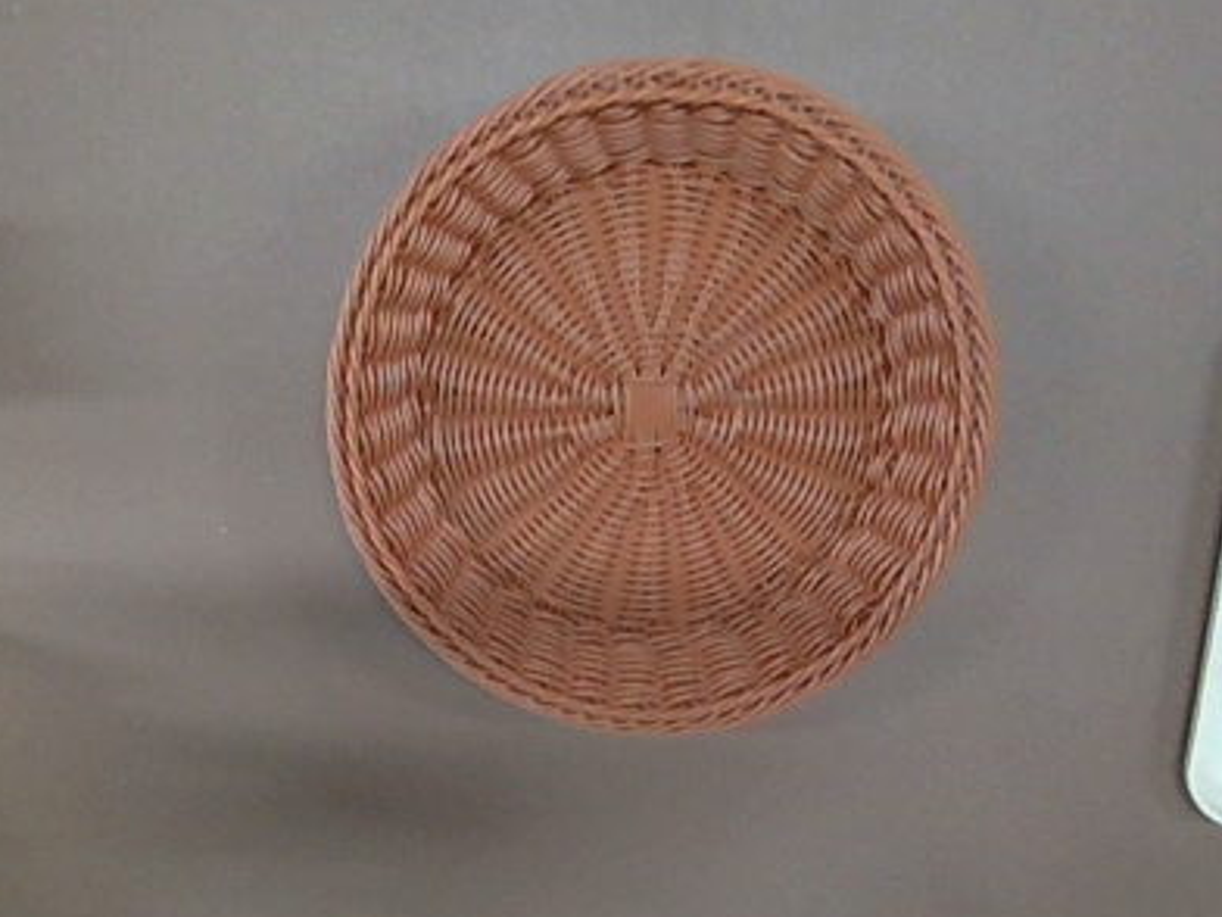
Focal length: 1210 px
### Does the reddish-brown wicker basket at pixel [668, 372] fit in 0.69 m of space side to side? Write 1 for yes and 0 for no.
1

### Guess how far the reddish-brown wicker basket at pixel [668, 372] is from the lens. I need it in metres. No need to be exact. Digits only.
0.57

